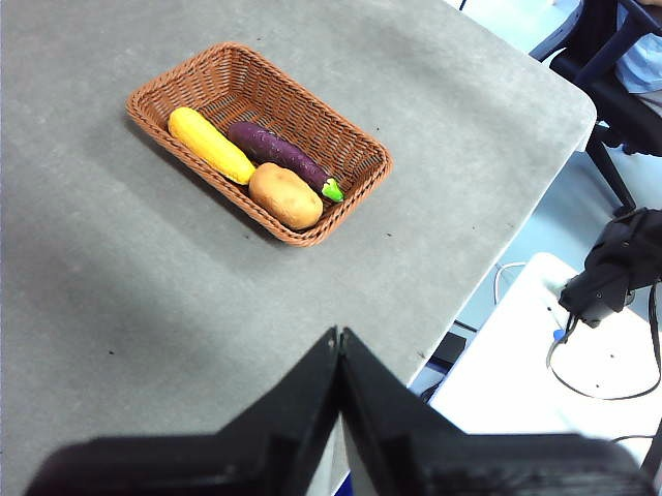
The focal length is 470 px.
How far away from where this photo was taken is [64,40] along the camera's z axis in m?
0.67

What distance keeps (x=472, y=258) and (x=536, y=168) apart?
219mm

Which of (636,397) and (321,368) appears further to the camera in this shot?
(636,397)

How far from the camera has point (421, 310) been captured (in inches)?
22.31

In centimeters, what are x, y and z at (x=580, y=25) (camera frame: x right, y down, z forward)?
(75.3, -69.8, 146.9)

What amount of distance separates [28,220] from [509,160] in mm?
651

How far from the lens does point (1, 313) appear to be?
0.47 meters

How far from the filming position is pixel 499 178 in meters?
0.70

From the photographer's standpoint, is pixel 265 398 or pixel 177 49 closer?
pixel 265 398

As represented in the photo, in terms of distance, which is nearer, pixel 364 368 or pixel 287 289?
pixel 364 368

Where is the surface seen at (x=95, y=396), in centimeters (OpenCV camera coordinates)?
(-23.2, 14.1, 45.0)

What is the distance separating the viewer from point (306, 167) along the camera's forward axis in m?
0.58

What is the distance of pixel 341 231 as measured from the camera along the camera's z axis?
23.63 inches

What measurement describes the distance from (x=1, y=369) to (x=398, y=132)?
56.7 centimetres

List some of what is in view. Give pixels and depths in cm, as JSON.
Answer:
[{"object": "yellow corn cob", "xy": [209, 143], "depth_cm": 56.2}, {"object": "brown wicker basket", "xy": [357, 145], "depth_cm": 60.8}, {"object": "brown potato", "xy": [287, 195], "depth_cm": 54.5}, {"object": "chair", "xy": [610, 72], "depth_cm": 140.5}]

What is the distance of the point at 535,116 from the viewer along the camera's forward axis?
793 millimetres

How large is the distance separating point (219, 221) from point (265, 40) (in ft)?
1.15

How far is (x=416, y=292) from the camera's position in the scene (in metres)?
0.58
